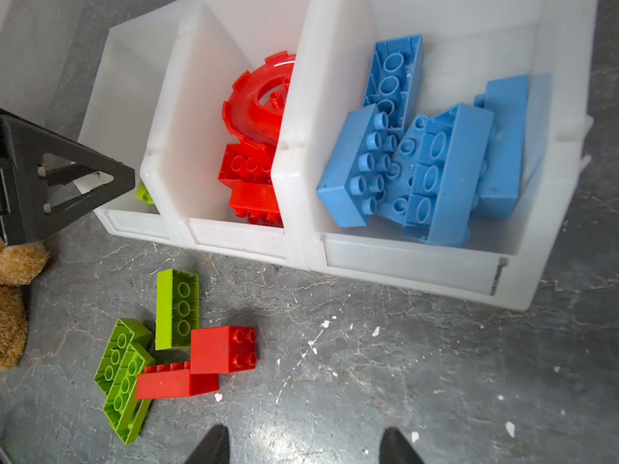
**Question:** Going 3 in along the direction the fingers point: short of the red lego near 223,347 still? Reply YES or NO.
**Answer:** YES

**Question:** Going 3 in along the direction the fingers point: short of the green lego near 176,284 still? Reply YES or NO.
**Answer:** YES

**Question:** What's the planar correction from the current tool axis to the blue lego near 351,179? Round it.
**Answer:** Right 0.02 m / up 0.06 m

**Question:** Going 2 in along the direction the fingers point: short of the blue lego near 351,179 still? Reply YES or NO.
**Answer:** YES

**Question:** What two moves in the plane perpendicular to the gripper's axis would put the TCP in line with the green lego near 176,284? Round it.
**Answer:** Left 0.12 m / down 0.04 m

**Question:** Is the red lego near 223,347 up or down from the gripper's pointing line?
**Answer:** Down

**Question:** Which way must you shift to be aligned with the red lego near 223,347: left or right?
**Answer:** Left

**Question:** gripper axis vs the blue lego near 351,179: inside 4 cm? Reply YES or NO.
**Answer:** NO

